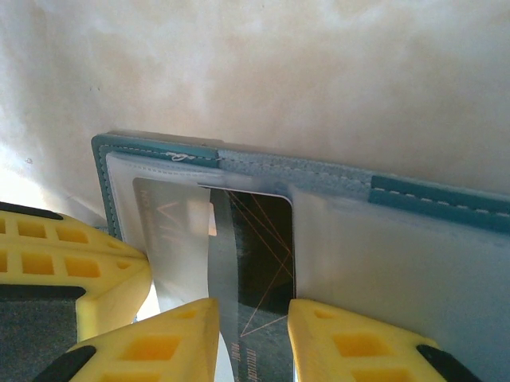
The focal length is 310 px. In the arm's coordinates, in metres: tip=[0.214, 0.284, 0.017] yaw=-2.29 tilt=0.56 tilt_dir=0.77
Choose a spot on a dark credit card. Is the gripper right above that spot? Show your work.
Dark credit card: at (266, 238)
Where the gripper would land: (263, 305)
Error right in the image ~ 0.000 m
Error up in the image ~ 0.024 m
Image right, in the arm's axes = (cos(yaw), sin(yaw)) = (cos(-2.29), sin(-2.29)) = (-0.659, -0.752)
Image up, in the arm's axes = (-sin(yaw), cos(yaw)) = (0.752, -0.659)
Move = error right * image right + error up * image up = 0.000 * (-0.659, -0.752) + 0.024 * (0.752, -0.659) = (0.018, -0.016) m
Goal = tip + move = (0.214, 0.284) + (0.018, -0.016) = (0.232, 0.268) m
Length of the move = sqrt(0.018**2 + (-0.016)**2) = 0.024 m
Lined up (within 0.02 m)? 0.024 >= 0.02, so no
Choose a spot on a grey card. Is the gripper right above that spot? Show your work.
Grey card: at (171, 231)
Where the gripper would land: (263, 305)
Error right in the image ~ -0.035 m
Error up in the image ~ 0.016 m
Image right, in the arm's axes = (cos(yaw), sin(yaw)) = (cos(-2.29), sin(-2.29)) = (-0.659, -0.752)
Image up, in the arm's axes = (-sin(yaw), cos(yaw)) = (0.752, -0.659)
Move = error right * image right + error up * image up = -0.035 * (-0.659, -0.752) + 0.016 * (0.752, -0.659) = (0.035, 0.016) m
Goal = tip + move = (0.214, 0.284) + (0.035, 0.016) = (0.249, 0.300) m
Length of the move = sqrt(0.035**2 + 0.016**2) = 0.038 m
Lined up (within 0.02 m)? 0.038 >= 0.02, so no
